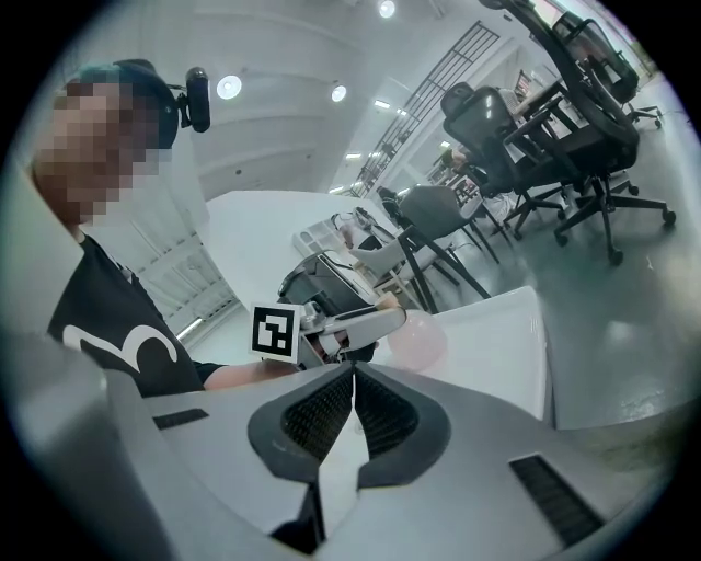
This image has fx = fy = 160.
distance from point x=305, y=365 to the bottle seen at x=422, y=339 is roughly 15 cm
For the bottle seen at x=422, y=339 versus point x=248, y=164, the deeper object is point x=248, y=164.
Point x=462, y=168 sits 109 cm from the camera.
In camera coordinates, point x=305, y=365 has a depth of 17 cm.
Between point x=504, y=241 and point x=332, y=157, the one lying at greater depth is point x=332, y=157.
